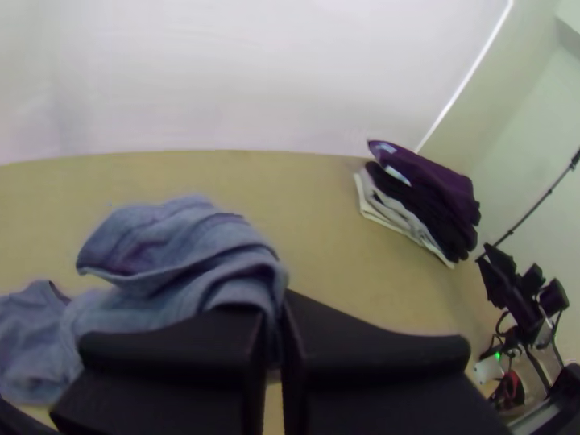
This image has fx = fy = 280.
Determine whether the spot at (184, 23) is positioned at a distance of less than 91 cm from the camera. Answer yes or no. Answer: Yes
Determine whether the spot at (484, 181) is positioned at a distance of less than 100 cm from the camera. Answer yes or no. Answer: No
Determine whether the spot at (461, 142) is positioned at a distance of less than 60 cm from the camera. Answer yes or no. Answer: No
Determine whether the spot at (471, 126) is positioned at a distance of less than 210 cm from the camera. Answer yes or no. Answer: Yes
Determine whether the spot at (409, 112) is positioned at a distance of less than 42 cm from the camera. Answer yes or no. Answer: No
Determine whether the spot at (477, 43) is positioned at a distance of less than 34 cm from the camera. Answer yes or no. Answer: No
